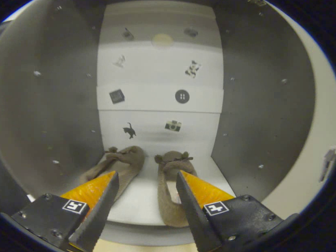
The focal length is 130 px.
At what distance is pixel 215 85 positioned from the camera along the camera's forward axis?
13.09 inches

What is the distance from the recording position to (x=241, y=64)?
231 millimetres

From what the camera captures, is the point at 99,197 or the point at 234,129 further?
the point at 234,129

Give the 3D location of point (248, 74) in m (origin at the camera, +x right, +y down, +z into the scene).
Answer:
(0.179, -0.122, 0.217)

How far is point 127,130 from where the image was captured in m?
0.348

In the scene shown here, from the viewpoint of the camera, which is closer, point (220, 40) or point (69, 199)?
point (69, 199)

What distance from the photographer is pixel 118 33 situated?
10.00 inches

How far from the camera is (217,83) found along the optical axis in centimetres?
33.2

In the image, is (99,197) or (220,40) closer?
(99,197)

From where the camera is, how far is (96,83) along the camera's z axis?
29.3 cm

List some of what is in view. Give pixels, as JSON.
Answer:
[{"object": "open cabinet", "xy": [47, 108]}]

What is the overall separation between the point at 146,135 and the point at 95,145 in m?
0.145

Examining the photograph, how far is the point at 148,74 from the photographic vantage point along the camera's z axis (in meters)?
0.306

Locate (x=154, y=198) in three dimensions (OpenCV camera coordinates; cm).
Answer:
(-2.0, 16.9, 22.8)

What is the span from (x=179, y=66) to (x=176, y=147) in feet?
0.844

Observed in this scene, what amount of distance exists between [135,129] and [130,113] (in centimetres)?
5.2

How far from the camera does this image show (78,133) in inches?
8.99

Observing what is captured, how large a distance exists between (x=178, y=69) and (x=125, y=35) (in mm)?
188
